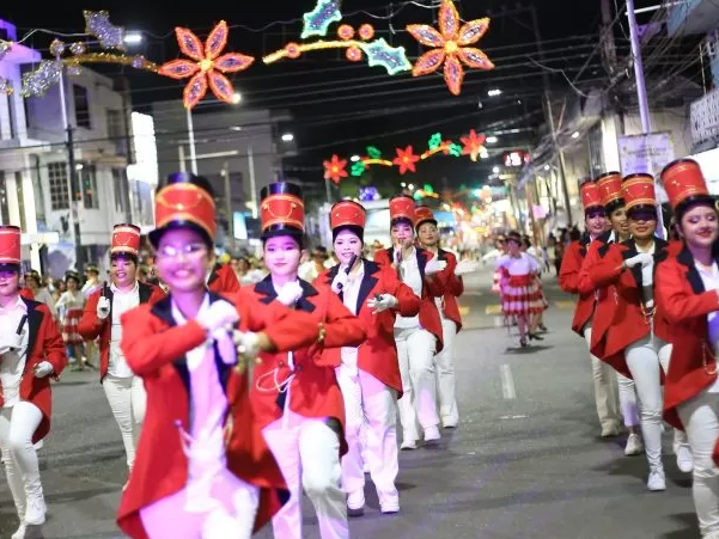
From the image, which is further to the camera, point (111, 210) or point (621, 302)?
point (111, 210)

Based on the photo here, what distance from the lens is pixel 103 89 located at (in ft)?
171

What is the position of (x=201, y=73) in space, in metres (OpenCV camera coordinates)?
(-1.95, -2.42, 14.63)

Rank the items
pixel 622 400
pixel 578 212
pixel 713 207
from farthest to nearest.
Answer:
pixel 578 212 > pixel 622 400 > pixel 713 207

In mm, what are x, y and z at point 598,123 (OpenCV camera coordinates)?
(8842, -5408, 44790)

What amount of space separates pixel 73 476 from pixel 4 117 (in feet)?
115

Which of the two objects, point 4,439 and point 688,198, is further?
point 4,439

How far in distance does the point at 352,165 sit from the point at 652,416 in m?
29.8

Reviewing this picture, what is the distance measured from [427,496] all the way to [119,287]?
3044 mm

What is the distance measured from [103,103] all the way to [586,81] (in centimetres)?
2269

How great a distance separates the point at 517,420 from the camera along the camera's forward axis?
12563 mm

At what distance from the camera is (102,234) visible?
51977mm

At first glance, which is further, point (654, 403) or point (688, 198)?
point (654, 403)

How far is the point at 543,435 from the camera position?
11410mm

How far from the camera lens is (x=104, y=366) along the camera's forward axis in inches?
400

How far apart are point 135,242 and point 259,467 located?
5.70 m

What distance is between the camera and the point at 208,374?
4.42 m

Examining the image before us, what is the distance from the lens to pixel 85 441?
530 inches

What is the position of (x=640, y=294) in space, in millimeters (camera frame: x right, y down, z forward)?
(1933, 173, 8356)

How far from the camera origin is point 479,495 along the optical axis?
8.97 meters

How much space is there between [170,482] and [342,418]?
88.6 inches

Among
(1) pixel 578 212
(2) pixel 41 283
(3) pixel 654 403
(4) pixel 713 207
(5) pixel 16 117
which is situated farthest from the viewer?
(1) pixel 578 212

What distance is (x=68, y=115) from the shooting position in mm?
44838
